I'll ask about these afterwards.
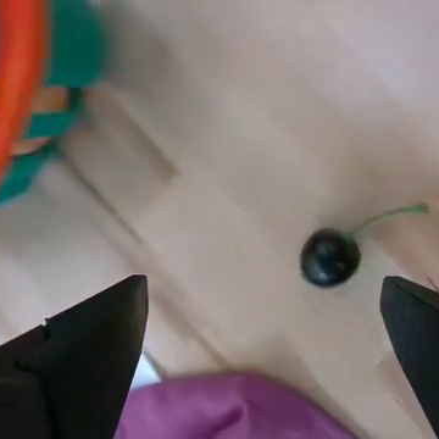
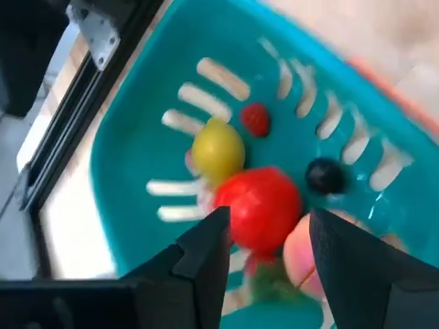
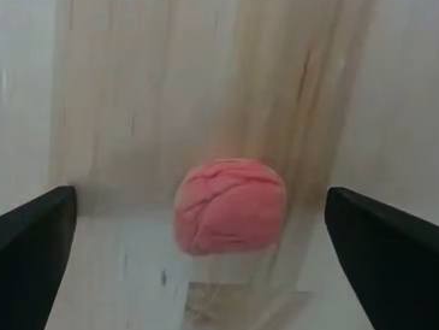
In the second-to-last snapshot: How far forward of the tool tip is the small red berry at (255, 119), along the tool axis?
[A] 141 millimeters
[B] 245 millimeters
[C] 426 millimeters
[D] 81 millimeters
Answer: A
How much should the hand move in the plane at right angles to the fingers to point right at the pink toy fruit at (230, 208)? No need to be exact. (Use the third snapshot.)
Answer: Right by 9 millimeters, down by 6 millimeters.
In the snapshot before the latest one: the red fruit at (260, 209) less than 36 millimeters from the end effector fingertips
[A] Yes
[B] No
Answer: B
